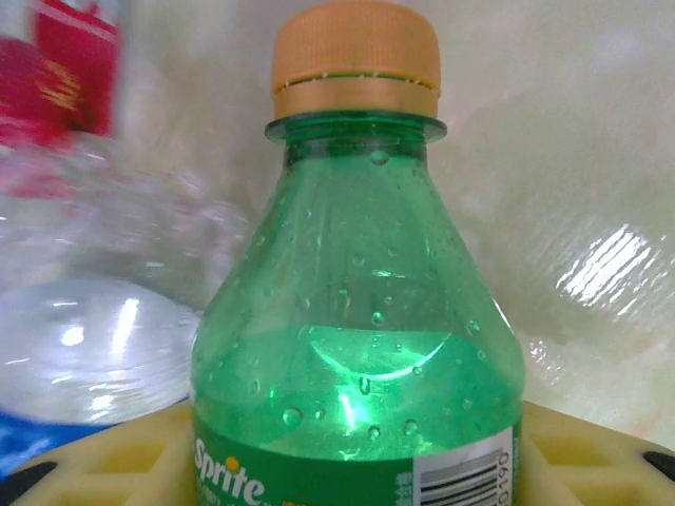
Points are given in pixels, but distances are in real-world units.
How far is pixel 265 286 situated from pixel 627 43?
0.100 m

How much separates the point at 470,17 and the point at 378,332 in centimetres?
8.6

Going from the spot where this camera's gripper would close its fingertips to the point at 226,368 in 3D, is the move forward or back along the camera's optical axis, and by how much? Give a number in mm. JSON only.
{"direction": "back", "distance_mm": 31}

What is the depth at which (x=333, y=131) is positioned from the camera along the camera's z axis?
0.226 feet

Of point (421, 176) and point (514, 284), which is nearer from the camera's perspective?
point (421, 176)

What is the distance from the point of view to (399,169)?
0.069 m

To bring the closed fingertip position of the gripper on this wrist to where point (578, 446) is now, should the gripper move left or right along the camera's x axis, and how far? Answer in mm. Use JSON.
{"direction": "right", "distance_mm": 39}

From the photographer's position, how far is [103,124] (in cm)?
12.8

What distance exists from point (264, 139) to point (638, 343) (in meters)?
0.114

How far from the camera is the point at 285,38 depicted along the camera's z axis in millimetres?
72

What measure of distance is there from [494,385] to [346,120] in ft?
0.156

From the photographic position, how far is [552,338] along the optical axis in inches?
4.29

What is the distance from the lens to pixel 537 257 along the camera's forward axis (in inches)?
4.19

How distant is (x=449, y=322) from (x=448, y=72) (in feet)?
0.234

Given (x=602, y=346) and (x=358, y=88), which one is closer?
(x=358, y=88)

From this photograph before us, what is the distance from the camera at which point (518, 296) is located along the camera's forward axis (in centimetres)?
10.9

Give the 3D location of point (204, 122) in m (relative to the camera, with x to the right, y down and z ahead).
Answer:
(-0.040, -0.039, 0.121)

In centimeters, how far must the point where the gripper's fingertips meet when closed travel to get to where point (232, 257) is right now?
5.9

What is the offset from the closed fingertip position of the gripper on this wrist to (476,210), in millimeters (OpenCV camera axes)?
(34, -48, 15)

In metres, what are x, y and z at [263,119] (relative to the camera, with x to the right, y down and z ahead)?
(-0.022, -0.038, 0.117)

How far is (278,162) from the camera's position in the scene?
118 mm

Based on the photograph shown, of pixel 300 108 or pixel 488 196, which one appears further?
pixel 488 196

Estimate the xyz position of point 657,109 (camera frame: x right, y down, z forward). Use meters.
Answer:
(0.074, -0.034, 0.095)

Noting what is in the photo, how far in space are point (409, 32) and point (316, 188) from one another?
0.031m

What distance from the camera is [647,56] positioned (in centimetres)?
9.4
